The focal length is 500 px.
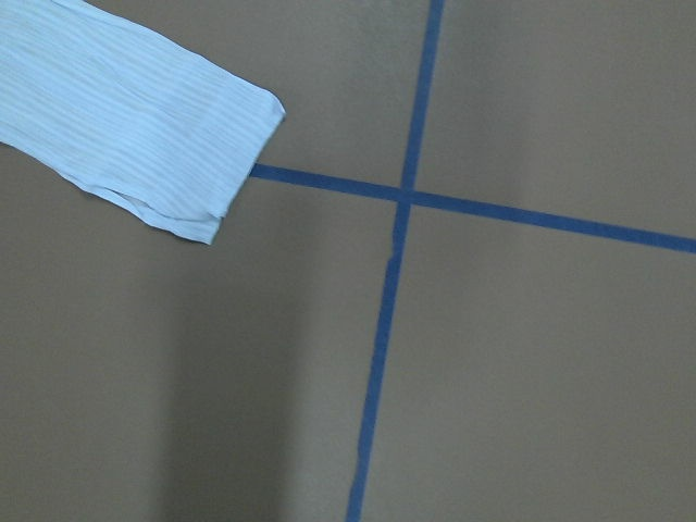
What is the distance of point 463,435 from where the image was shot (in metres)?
0.35

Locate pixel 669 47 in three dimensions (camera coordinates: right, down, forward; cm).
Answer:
(23.1, -15.3, 36.0)

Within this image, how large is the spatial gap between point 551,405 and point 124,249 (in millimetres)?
321

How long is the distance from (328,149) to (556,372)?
225 millimetres

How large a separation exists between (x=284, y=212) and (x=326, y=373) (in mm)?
117

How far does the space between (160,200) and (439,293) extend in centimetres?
20.7

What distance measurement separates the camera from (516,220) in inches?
14.05

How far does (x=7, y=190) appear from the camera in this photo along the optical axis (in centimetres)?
35.6

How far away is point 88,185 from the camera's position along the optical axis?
35.4cm

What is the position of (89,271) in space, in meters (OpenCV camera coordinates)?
(-0.183, 0.008, 0.354)

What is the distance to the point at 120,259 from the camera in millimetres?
355

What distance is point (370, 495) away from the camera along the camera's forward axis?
0.35m

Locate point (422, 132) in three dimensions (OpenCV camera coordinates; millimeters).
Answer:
(52, -91, 357)

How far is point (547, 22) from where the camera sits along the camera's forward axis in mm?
361

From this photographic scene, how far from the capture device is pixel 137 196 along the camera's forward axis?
1.163ft

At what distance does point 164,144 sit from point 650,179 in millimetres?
347

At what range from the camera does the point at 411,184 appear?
0.36 metres

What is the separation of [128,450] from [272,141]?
0.24 metres
